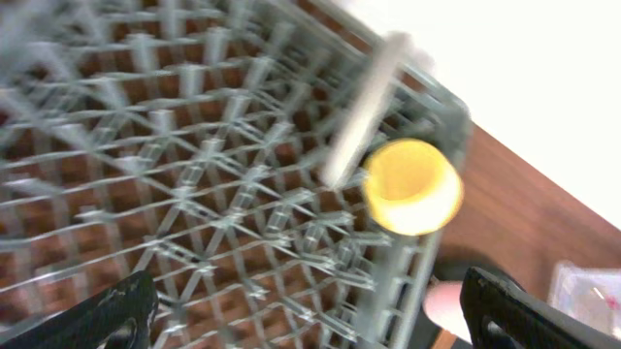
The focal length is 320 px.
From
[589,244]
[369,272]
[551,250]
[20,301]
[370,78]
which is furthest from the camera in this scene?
[589,244]

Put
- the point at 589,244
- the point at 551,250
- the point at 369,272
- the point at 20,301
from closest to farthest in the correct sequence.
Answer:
the point at 20,301, the point at 369,272, the point at 551,250, the point at 589,244

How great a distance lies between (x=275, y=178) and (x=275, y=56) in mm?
164

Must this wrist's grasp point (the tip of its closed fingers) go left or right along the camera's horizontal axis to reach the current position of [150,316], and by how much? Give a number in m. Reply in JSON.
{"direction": "left", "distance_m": 0.048}

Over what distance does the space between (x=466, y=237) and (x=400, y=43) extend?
36.9cm

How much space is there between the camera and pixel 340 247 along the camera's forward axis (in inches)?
16.25

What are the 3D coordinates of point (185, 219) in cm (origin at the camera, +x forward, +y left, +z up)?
(35.7, 14.2, -5.1)

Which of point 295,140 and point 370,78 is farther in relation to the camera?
point 295,140

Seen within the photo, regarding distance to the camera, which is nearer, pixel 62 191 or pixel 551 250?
pixel 62 191

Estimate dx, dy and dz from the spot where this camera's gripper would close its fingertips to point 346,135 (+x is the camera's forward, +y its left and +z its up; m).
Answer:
(0.179, -0.032, 0.068)

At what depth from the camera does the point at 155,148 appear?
14.00 inches

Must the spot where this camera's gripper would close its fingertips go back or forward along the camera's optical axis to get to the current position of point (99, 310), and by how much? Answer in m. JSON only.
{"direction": "back", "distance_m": 0.023}

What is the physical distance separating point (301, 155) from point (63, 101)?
0.892ft

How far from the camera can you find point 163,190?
35.1 cm

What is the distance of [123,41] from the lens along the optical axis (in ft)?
1.197

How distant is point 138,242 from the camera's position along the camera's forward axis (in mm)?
336

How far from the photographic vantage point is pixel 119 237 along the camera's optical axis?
33.2cm

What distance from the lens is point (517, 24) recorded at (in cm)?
38.8

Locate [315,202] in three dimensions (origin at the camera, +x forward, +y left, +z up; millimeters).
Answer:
(416, -6, -36)

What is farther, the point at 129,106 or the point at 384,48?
the point at 129,106

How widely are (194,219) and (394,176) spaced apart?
0.779ft

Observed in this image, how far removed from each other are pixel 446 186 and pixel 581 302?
405mm

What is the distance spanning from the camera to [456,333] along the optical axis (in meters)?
0.386

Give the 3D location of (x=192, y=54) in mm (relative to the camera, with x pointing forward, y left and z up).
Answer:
(393, 149, 151)

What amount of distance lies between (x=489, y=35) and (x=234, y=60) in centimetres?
33.9

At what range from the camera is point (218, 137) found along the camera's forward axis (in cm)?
38.5

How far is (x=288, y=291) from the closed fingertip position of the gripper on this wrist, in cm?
31.4
